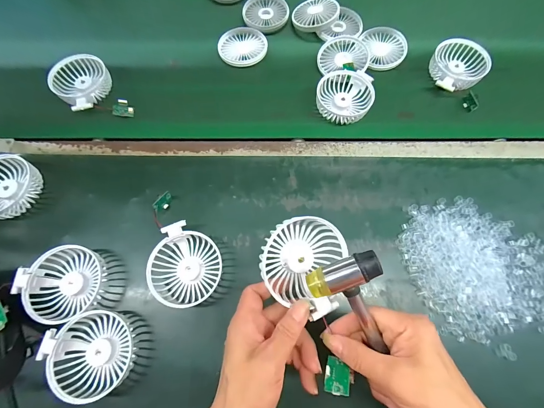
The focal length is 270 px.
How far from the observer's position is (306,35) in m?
0.509

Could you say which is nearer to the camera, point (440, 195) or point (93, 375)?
point (93, 375)

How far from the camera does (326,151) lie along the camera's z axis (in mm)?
414

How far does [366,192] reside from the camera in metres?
0.389

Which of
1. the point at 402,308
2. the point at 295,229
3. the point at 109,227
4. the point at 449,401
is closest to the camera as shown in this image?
the point at 449,401

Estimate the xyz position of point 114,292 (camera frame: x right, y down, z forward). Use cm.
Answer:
(-20.7, 11.6, 35.2)

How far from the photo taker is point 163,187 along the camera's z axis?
0.396m

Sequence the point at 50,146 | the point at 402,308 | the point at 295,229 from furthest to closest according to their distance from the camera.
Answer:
the point at 50,146 > the point at 402,308 > the point at 295,229

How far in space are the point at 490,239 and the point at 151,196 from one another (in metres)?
0.469

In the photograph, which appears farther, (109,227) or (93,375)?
(109,227)

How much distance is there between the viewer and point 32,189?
371mm

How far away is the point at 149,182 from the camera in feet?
1.306

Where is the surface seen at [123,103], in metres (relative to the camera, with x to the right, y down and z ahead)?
(-0.240, -0.163, 0.434)

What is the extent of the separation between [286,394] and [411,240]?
9.76 inches

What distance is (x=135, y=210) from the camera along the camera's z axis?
0.386 m

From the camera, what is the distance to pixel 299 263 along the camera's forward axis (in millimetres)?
275

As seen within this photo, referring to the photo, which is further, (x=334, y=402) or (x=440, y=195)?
(x=440, y=195)

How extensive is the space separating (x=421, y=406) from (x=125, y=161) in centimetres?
44.7

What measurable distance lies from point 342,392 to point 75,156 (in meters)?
0.459

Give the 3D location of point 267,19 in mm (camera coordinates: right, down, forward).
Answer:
(-9, -351, 511)

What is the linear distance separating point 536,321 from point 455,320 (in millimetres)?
100

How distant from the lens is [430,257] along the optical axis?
0.345m

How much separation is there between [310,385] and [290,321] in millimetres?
60
